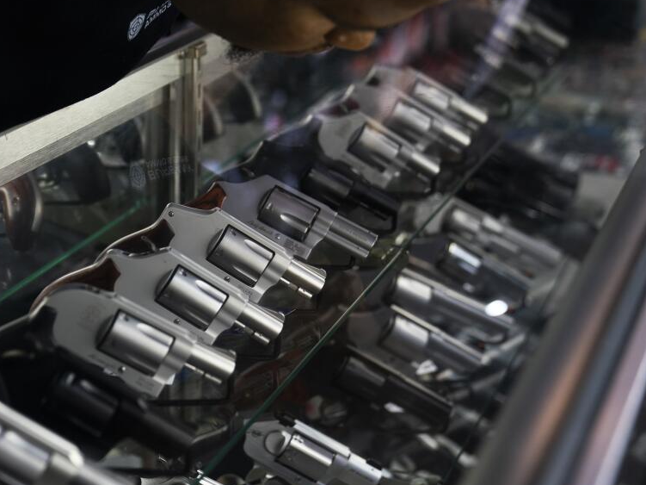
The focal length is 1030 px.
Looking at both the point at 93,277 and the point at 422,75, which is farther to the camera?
the point at 422,75

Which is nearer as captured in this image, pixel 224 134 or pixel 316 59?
pixel 224 134

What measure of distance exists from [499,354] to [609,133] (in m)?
0.70

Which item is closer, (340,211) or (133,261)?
(133,261)

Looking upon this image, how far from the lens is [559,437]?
1.56 feet

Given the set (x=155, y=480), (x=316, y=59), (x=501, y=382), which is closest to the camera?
(x=155, y=480)

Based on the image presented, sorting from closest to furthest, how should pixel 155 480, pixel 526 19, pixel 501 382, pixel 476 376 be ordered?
pixel 155 480
pixel 501 382
pixel 476 376
pixel 526 19

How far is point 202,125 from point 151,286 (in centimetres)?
35

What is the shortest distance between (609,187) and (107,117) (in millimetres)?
677

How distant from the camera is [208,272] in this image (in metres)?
0.83

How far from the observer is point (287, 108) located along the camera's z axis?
1.24m

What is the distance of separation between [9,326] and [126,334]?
0.27 ft

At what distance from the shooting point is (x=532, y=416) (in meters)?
0.49

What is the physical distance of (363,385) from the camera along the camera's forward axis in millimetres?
1021

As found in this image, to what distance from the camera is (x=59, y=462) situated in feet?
2.05

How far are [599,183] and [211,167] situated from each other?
68 cm

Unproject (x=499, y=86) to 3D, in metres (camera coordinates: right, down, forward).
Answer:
(0.27, -0.24, 1.61)

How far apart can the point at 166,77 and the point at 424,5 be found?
1.39 ft

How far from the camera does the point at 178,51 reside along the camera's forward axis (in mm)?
1074

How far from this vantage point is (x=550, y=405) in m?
0.49

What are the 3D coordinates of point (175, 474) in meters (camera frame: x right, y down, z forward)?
(-0.11, 0.17, 0.74)

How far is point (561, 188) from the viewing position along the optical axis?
163 cm

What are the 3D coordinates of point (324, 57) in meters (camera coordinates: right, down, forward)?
(0.00, -0.25, 1.37)
